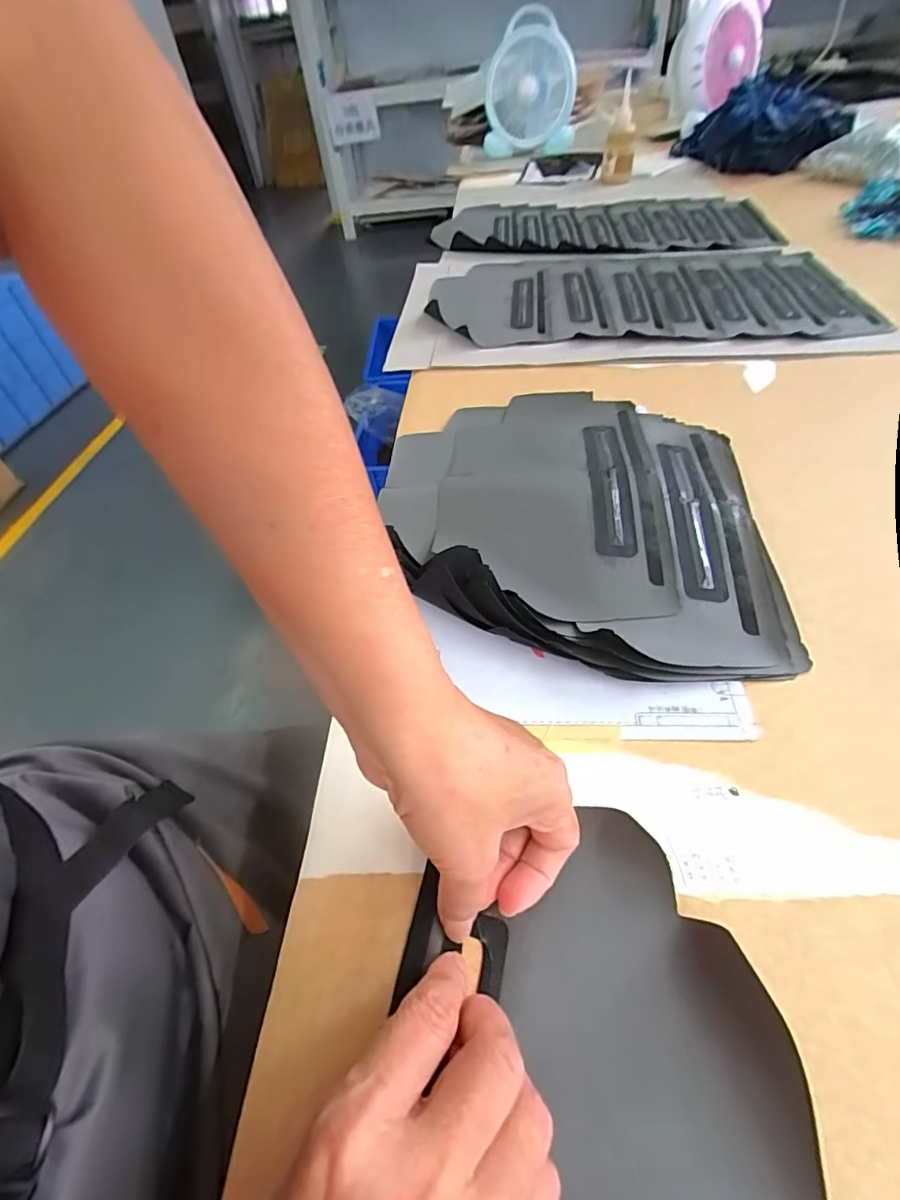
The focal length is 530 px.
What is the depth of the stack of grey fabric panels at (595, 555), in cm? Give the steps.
Opposite edges: (379, 505), (807, 650)
Physical size ~ 36.1 cm
Apparent size = sqrt((807 - 379)**2 + (650 - 505)**2) = 452 px
Depth = focal length * physical size / apparent size = 530 * 36.1 / 452 = 42.3 cm
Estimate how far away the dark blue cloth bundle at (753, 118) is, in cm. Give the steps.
Opposite edges: (673, 152), (854, 114)
Physical size ~ 38.8 cm
Apparent size = sqrt((854 - 673)**2 + (152 - 114)**2) = 185 px
Depth = focal length * physical size / apparent size = 530 * 38.8 / 185 = 111.2 cm
